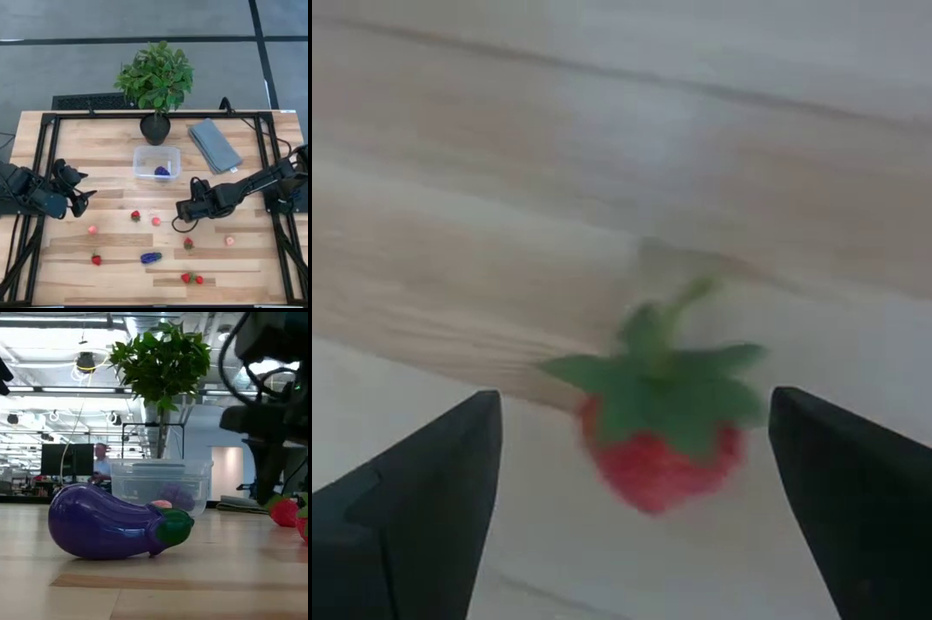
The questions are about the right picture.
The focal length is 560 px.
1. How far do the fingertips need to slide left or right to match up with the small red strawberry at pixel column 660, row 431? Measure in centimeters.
0.3 cm right
